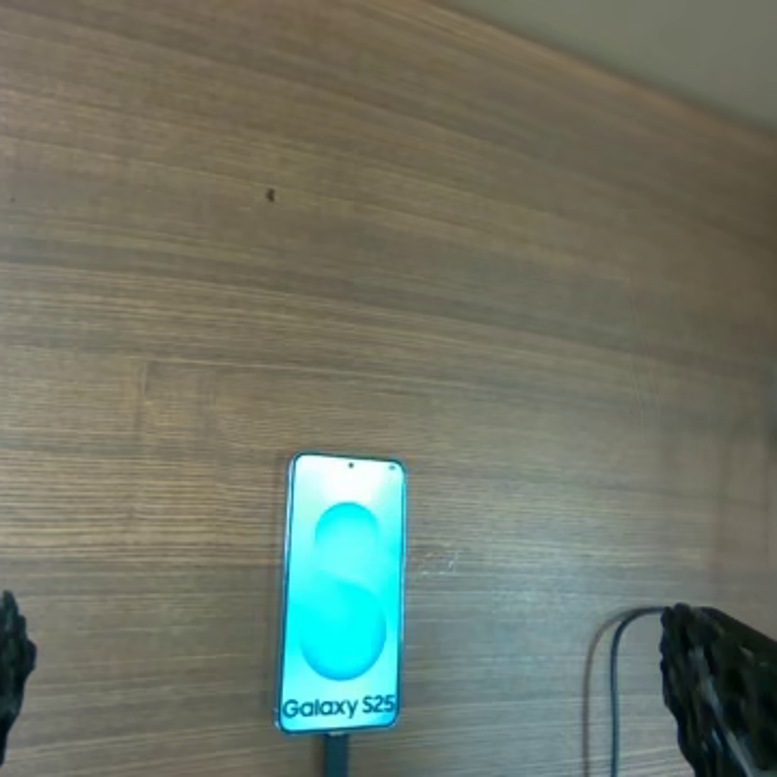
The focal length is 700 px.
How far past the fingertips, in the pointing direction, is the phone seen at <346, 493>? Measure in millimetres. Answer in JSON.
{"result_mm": 253}
